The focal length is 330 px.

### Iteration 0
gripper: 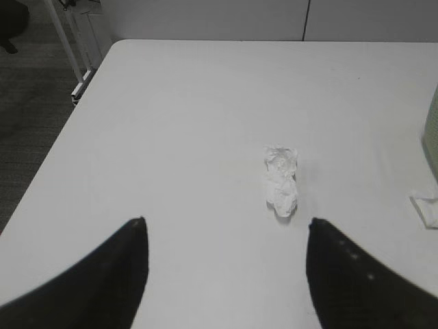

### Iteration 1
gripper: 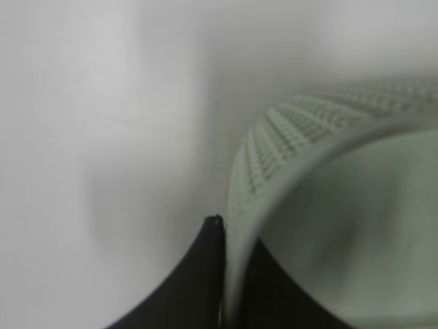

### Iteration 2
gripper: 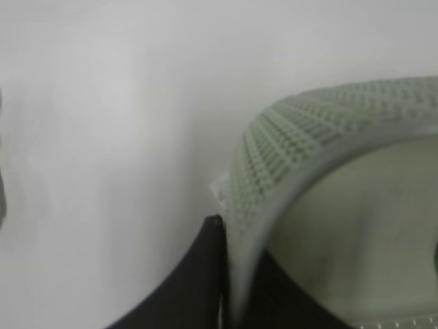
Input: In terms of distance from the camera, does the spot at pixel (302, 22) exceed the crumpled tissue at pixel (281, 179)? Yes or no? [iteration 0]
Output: yes
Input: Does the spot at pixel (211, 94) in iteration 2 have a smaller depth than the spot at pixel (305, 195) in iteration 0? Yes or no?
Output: yes
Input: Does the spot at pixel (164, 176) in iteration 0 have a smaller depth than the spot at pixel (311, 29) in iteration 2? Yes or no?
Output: no
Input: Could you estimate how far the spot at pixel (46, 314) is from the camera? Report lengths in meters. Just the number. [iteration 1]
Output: 0.175
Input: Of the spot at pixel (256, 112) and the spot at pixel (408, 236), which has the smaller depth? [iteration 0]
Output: spot at pixel (408, 236)
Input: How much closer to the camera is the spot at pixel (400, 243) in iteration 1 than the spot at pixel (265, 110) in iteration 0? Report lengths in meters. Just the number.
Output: 0.385
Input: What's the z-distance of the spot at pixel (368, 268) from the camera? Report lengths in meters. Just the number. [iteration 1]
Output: 0.157
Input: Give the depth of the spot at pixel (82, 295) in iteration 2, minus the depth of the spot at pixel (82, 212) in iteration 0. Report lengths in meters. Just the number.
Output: -0.192
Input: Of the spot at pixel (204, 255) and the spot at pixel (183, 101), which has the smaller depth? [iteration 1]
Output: spot at pixel (204, 255)
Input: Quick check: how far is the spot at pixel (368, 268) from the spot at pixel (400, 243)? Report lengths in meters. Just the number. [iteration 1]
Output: 0.018
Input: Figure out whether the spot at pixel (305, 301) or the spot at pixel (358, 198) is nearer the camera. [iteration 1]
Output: spot at pixel (305, 301)
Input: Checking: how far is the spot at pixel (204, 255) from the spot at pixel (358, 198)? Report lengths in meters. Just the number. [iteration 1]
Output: 0.085
